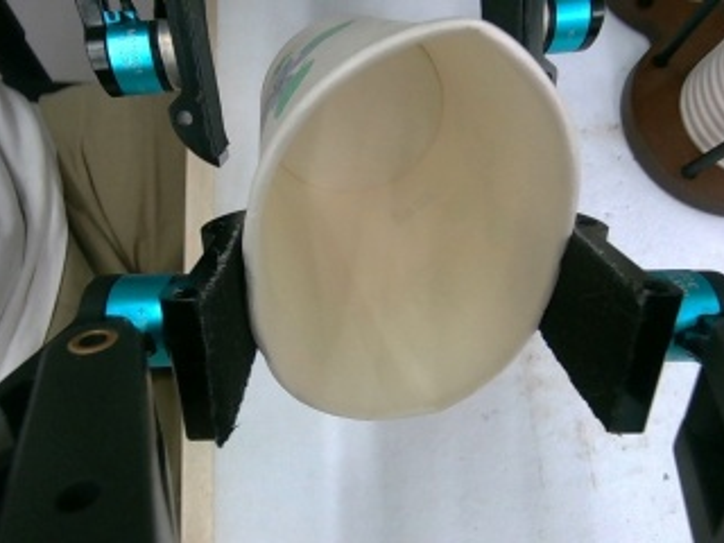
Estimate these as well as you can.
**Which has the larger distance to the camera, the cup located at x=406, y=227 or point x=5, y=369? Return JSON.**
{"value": "point x=5, y=369"}

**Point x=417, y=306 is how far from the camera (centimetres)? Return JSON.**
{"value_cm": 12.1}

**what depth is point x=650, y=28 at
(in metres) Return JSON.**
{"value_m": 0.272}

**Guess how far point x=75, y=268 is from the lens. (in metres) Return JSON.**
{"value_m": 0.306}

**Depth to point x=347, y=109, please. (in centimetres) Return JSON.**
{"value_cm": 13.2}

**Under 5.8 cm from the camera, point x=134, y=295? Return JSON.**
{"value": false}

